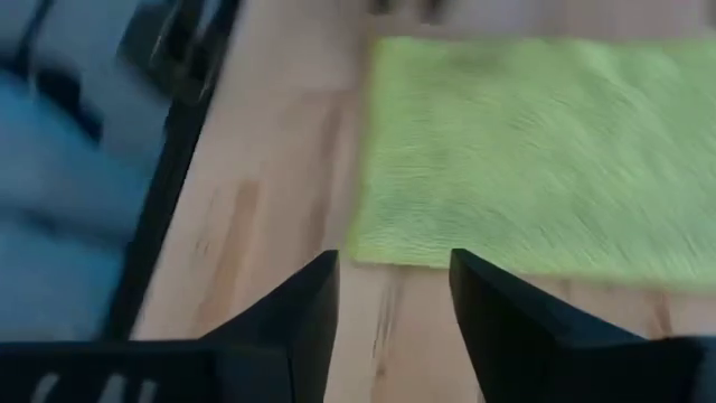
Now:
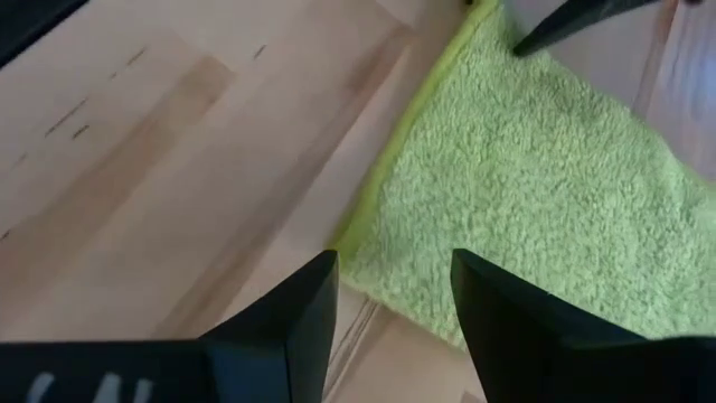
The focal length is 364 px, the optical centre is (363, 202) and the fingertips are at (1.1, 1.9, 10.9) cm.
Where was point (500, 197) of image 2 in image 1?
[450, 159]
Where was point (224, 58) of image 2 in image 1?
[249, 176]
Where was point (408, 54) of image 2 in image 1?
[348, 107]
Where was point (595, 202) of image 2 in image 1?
[532, 120]
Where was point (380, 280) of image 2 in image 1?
[392, 249]
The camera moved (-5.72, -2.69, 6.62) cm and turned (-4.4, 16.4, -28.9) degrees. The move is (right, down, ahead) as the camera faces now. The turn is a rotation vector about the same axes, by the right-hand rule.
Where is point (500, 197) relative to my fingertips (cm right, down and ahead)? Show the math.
Same point in image 1: (450, 159)
Lens distortion: small
With the camera's turn undone = (450, 159) rotated by (4.4, -16.4, 28.9) degrees = (365, 154)
Shift in x = 365 - 500 = -135 px
Pixels from centre = 365 - 363 = 2 px
Depth = (focal length × move right - pixels from centre × move ahead) / shift = (364 × (-5.72) - 2 × 6.62) / (-135) = (-2082.08 - 13.24) / (-135) = -2095.32 / (-135) = 15.5 cm
Right of the camera = (x - centre x) × depth / focal length = (500 - 363) × 15.5 / 364 = 5.8 cm
Down from the camera = (y - centre y) × depth / focal length = (197 - 202) × 15.5 / 364 = -0.2 cm
From the fingertips = (right, down, depth) - fingertips = (5.8, -0.2, 15.5) - (1.1, 1.9, 10.9) = (4.7, -2.1, 4.6) cm
Between the fingers? no
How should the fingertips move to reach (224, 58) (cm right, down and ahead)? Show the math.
Same point in image 1: (249, 176)
Lens distortion: small
With the camera's turn undone = (249, 176) rotated by (4.4, -16.4, 28.9) degrees = (162, 55)
Shift in x = 162 - 224 = -62 px
Pixels from centre = 162 - 363 = -201 px
Depth = (focal length × move right - pixels from centre × move ahead) / shift = (364 × (-5.72) - (-201) × 6.62) / (-62) = (-2082.08 - (-1330.62)) / (-62) = -751.46 / (-62) = 12.1 cm
Right of the camera = (x - centre x) × depth / focal length = (224 - 363) × 12.1 / 364 = -4.6 cm
Down from the camera = (y - centre y) × depth / focal length = (58 - 202) × 12.1 / 364 = -4.8 cm
From the fingertips = (right, down, depth) - fingertips = (-4.6, -4.8, 12.1) - (1.1, 1.9, 10.9) = (-5.7, -6.7, 1.2) cm
Between the fingers? no
